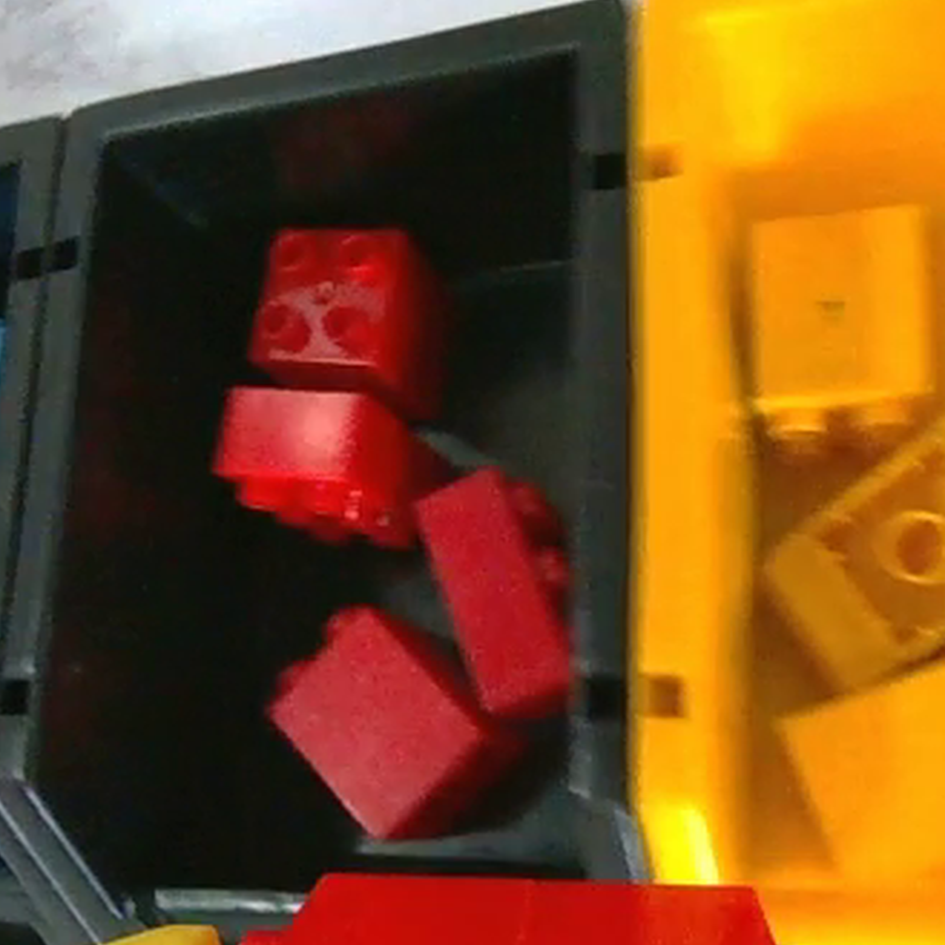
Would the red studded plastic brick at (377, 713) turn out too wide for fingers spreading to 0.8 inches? Yep
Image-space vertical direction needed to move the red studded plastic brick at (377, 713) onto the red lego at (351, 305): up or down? Up
